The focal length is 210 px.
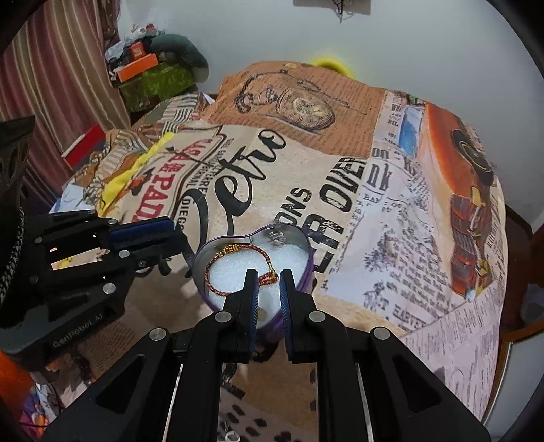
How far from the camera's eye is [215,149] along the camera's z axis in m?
0.328

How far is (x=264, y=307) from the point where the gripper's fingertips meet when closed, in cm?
2.0

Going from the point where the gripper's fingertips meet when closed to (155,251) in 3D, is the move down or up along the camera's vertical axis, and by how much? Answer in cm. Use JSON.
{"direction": "up", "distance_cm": 2.0}

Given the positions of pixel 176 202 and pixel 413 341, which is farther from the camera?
pixel 176 202

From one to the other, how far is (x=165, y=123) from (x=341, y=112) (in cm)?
73.1

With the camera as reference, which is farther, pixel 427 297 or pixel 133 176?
pixel 133 176

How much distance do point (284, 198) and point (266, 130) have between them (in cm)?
17.6

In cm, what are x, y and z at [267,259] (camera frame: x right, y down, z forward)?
(0.2, 2.9, 17.5)

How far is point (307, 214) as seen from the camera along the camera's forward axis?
0.218m

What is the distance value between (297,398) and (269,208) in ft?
0.593

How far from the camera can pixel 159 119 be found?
2.673 ft

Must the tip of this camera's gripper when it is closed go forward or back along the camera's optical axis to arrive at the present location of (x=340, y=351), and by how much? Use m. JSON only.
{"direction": "back", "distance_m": 0.071}

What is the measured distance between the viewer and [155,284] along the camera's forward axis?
0.654 feet

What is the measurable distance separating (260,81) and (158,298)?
48.0 centimetres

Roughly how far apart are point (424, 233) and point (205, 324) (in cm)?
26.1

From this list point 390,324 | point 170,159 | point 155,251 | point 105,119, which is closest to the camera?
point 155,251

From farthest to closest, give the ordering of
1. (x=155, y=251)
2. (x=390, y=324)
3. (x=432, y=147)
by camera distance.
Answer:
1. (x=432, y=147)
2. (x=390, y=324)
3. (x=155, y=251)

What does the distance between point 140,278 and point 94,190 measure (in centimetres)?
61.0

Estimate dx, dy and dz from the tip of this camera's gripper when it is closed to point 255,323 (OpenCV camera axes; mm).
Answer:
(-5, 5, -46)

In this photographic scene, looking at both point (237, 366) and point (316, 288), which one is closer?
point (237, 366)

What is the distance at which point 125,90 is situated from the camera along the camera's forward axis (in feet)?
3.505

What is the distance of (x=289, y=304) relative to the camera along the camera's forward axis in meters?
0.088

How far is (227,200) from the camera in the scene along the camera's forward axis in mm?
234

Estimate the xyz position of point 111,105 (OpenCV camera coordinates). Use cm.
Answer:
(-121.1, -94.0, 112.5)

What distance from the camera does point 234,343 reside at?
6.9 centimetres

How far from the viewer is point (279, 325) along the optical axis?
0.129 m

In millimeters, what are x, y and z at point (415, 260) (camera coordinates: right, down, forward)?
(158, 37, 177)
